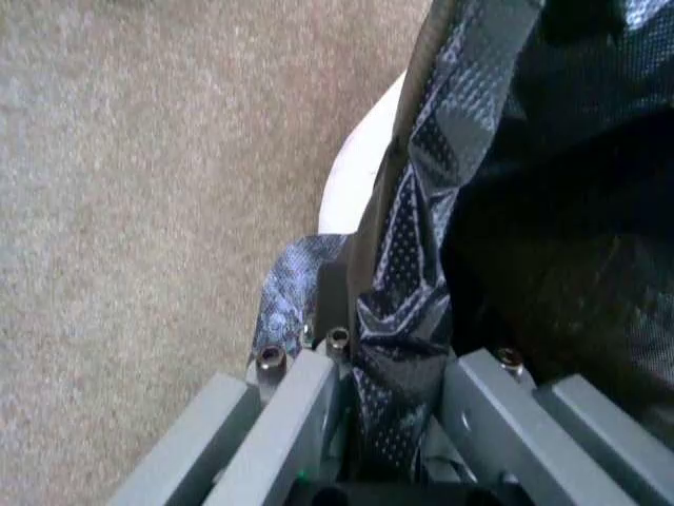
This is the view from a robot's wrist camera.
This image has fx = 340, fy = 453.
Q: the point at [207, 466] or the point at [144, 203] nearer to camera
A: point at [207, 466]
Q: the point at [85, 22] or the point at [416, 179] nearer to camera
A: point at [416, 179]
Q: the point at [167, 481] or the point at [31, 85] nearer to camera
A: point at [167, 481]
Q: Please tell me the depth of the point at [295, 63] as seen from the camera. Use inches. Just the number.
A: 12.9
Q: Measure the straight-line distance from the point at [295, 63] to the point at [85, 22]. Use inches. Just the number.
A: 6.8
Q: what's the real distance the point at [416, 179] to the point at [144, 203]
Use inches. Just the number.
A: 11.0
